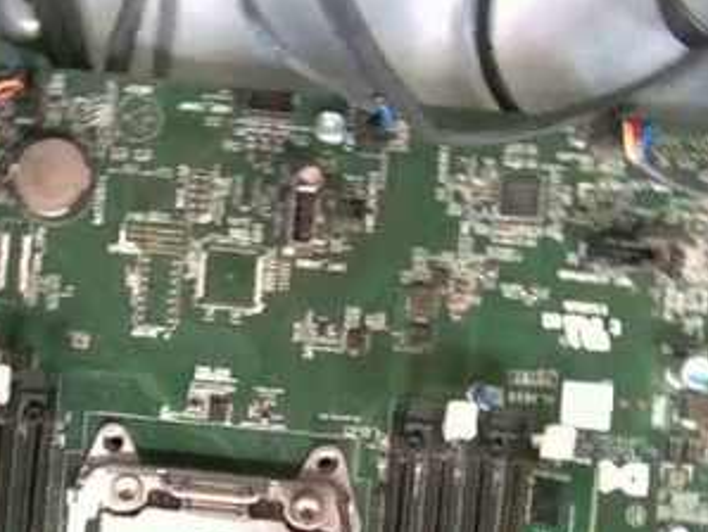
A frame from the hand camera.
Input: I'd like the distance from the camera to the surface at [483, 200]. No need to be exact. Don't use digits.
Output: Ten inches
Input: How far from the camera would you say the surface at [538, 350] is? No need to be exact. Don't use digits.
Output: Ten inches
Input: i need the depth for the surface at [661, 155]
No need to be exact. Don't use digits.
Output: Eleven inches
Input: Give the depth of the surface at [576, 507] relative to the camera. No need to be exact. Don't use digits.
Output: Nine inches
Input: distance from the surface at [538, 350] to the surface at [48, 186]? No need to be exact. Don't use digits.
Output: Five inches
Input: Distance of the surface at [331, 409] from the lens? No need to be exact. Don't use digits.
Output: Ten inches
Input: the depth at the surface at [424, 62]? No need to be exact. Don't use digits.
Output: Eleven inches
